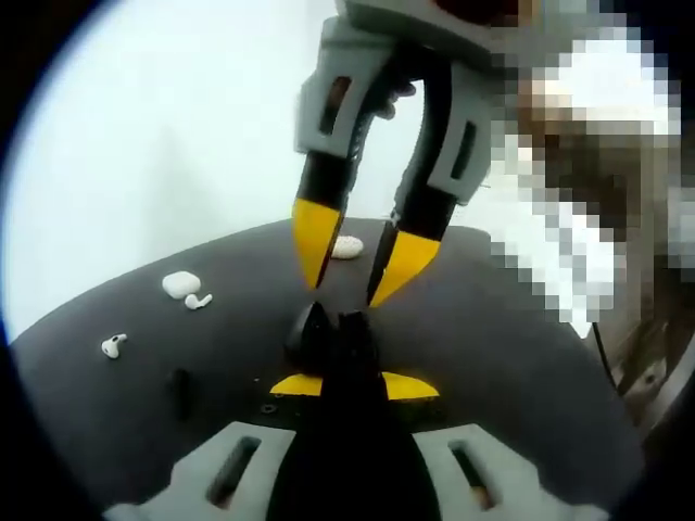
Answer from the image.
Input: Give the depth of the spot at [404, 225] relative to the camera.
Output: Relative to the camera, the spot at [404, 225] sits at a depth of 90 mm.
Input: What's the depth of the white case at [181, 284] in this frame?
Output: The photo places the white case at [181, 284] at a depth of 209 mm.
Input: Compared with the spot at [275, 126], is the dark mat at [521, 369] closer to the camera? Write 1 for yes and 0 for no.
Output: 1
